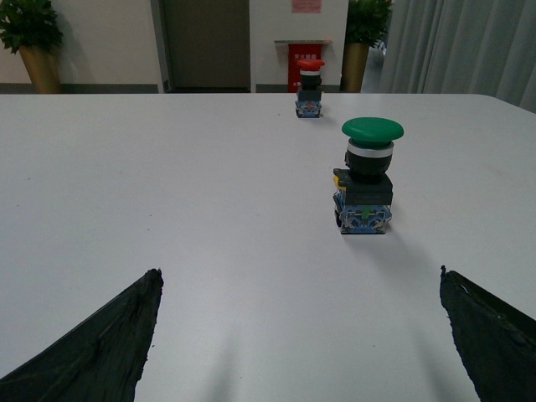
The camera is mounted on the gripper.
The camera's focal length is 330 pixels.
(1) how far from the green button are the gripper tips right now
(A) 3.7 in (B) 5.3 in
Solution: (B)
